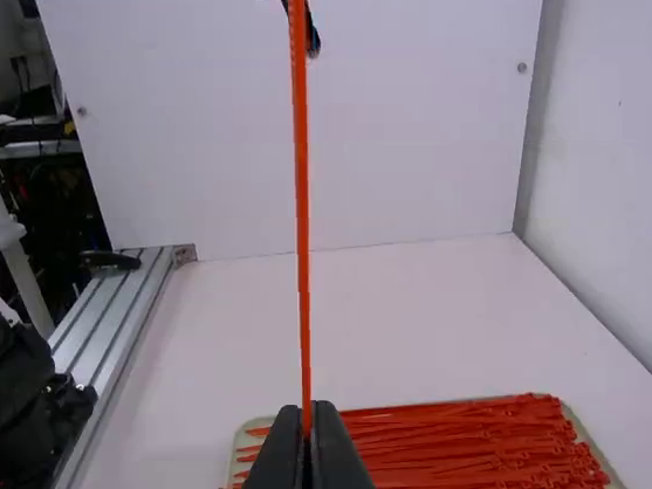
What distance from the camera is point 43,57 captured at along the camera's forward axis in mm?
1605

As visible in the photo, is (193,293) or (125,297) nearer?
(125,297)

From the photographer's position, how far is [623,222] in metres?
0.633

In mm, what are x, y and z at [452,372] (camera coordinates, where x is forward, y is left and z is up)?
(571, -157, -160)

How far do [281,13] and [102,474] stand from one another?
0.657m

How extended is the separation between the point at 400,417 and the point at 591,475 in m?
0.186

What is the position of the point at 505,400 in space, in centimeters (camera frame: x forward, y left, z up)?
(51.6, -20.1, -17.6)

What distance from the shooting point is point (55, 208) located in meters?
1.704

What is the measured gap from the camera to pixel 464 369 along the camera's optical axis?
1.891 ft

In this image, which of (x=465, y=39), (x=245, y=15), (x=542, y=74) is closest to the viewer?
(x=245, y=15)

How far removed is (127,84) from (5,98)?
103.1 centimetres

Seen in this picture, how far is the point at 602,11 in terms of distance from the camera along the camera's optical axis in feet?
2.132

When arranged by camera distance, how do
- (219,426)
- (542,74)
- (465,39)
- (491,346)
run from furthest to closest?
1. (542,74)
2. (465,39)
3. (491,346)
4. (219,426)

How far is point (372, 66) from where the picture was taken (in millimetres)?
744

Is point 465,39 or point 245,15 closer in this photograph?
point 245,15

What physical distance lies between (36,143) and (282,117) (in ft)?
4.051

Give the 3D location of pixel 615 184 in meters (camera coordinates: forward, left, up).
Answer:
(0.645, -0.397, 0.083)

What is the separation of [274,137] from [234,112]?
0.076m

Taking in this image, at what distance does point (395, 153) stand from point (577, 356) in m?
0.424

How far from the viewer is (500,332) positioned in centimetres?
63.7

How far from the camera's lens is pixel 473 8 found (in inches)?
28.40

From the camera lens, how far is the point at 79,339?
61.6cm

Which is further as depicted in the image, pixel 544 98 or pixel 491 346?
pixel 544 98
